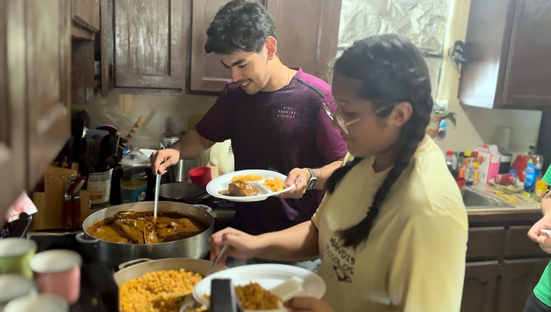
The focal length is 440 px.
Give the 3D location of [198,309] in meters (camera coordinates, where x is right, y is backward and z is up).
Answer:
(-0.15, -0.89, -0.31)

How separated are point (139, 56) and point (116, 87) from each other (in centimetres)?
18

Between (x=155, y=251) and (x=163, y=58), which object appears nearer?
(x=155, y=251)

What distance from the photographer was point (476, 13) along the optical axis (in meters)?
2.54

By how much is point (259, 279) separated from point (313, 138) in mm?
787

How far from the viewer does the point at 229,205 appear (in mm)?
2111

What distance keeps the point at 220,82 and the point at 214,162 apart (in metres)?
0.40

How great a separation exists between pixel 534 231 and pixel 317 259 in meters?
0.92

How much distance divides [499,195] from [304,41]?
1.36 meters

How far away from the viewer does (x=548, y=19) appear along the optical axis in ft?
7.61

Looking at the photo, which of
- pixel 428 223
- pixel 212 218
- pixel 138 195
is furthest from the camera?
pixel 138 195

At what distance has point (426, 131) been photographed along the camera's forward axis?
2.82ft

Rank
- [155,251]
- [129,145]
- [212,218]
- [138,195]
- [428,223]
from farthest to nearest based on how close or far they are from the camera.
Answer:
[129,145] > [138,195] > [212,218] > [155,251] > [428,223]

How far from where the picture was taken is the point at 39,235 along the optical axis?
1.06m

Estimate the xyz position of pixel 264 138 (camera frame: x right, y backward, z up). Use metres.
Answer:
(-0.04, -1.73, 0.07)

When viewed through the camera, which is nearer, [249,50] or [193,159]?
[249,50]

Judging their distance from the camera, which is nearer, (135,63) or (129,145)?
(135,63)

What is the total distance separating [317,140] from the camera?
1660 millimetres

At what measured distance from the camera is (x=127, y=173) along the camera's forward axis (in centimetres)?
206

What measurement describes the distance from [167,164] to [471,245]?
1.53 metres

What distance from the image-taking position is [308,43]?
6.91 ft

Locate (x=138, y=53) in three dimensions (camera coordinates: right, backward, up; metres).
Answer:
(-0.62, -2.00, 0.46)

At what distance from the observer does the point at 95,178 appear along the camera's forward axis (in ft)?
6.15
